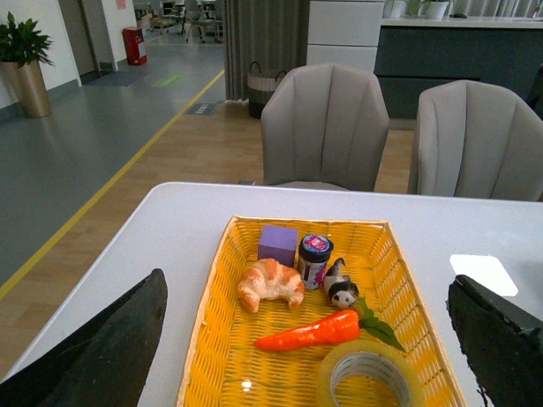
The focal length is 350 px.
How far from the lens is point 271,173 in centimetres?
127.5

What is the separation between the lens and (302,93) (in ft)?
3.751

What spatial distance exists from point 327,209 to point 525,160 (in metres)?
0.679

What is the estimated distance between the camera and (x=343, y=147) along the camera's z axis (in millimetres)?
1189

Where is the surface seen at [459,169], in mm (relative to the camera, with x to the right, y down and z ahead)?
(574, -102, 1069)

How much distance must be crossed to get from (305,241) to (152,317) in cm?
42.4

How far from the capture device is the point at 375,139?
1114 mm

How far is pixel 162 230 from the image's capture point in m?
0.698

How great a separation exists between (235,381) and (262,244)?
0.194 meters

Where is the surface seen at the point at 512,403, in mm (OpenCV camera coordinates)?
(53, 44, 76)

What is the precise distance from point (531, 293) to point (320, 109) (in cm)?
79.8

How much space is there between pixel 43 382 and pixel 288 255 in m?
0.474

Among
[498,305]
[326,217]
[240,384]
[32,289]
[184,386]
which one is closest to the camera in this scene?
[498,305]

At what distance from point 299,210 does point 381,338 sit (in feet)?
1.188

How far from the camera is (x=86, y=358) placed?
6.6 centimetres

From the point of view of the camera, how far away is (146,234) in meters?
0.687

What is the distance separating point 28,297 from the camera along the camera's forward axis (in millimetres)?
1478

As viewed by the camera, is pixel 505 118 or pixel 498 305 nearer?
pixel 498 305

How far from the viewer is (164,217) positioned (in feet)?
2.428

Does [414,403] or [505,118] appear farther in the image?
[505,118]

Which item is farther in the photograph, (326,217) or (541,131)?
(541,131)

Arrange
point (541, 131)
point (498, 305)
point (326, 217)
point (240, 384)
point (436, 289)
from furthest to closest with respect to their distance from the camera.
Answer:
point (541, 131) > point (326, 217) > point (436, 289) > point (240, 384) > point (498, 305)

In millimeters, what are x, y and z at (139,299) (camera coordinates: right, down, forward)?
(-32, 23, 84)
